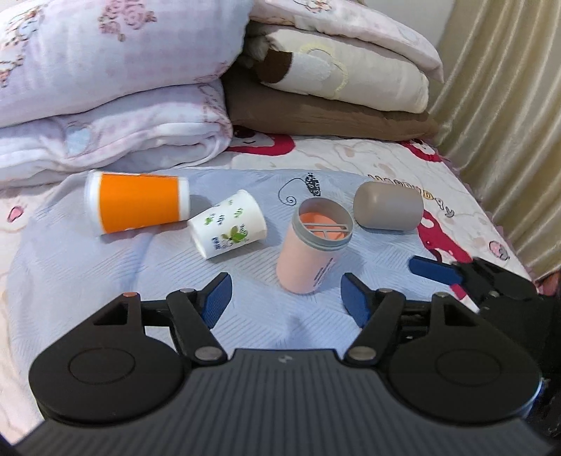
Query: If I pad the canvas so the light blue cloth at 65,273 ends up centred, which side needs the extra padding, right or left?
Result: Left
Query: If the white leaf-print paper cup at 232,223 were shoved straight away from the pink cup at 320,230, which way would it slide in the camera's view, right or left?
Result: Left
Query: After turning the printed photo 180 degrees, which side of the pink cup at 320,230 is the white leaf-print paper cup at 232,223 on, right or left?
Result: Right
